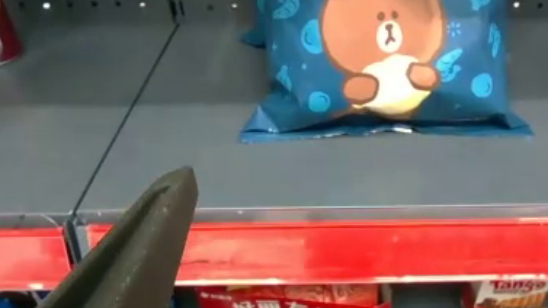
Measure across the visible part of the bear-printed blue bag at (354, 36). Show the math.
Real span ≈ 18.4 cm
Edge pixels: (266, 39), (503, 33)
Span in the image = √((503 − 266)² + (39 − 33)²) = 237 px
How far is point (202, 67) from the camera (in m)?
0.423
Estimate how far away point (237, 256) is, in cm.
29.0
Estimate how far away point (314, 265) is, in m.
0.293
